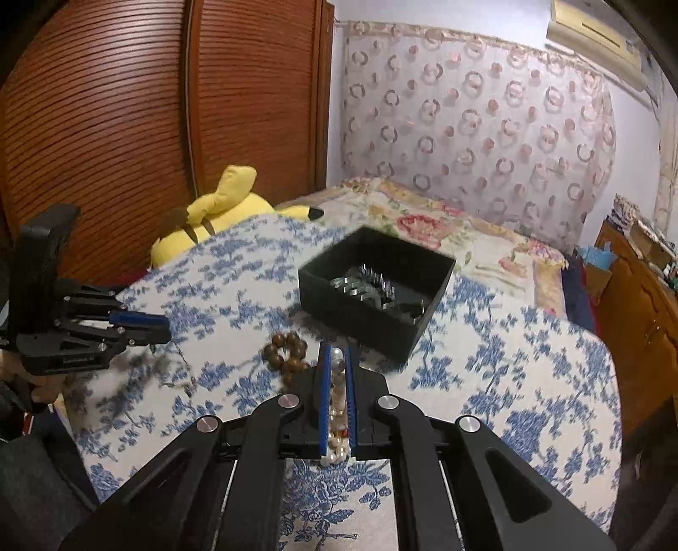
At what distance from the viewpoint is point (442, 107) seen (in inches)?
59.91

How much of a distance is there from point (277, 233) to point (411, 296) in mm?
249

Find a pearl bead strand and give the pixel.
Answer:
(337, 418)

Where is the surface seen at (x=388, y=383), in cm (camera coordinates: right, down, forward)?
(4.6, 8.7, 22.1)

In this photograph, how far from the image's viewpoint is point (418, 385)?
0.218 meters

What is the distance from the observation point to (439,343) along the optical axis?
256mm

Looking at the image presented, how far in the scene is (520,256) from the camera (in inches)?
38.39

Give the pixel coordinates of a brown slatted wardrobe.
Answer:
[106, 119]

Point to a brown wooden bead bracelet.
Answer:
[286, 352]

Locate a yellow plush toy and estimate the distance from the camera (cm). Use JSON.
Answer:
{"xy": [212, 212], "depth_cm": 64.4}

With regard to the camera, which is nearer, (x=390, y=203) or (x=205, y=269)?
(x=205, y=269)

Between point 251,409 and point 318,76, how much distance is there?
144.6 centimetres

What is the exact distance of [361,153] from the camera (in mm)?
2087

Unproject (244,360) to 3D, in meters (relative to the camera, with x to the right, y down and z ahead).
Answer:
(-0.090, 0.072, 0.233)

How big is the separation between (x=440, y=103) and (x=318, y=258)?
2.001m

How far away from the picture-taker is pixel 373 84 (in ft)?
5.441

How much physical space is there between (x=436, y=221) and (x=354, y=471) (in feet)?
4.009

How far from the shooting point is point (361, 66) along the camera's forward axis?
1.606 metres

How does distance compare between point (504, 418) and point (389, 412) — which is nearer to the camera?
point (389, 412)

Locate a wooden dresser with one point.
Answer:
(636,297)

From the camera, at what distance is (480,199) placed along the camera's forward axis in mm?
1759

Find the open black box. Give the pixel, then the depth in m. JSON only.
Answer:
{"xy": [373, 293], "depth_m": 0.299}

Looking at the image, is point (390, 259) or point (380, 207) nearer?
point (390, 259)
